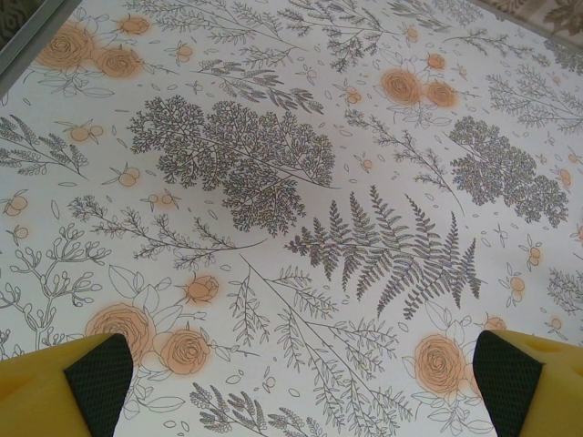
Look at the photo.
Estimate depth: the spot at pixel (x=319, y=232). About 264 mm.
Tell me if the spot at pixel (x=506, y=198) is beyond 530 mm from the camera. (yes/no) No.
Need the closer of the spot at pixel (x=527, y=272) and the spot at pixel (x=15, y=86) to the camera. The spot at pixel (x=15, y=86).
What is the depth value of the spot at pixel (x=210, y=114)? About 275 mm.
